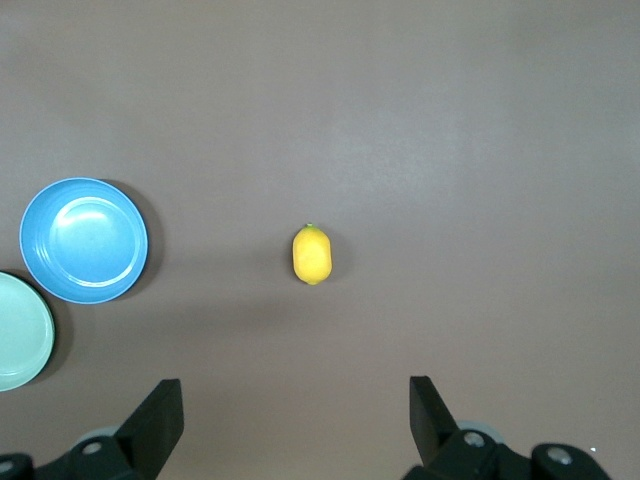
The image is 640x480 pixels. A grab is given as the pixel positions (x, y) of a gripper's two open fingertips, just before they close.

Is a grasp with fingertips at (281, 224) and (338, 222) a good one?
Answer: No

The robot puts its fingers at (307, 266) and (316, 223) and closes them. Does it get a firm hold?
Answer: No

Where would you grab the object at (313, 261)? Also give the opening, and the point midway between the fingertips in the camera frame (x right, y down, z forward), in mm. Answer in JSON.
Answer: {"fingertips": [[287, 255], [337, 253]], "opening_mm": 75, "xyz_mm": [-15, 20, 586]}

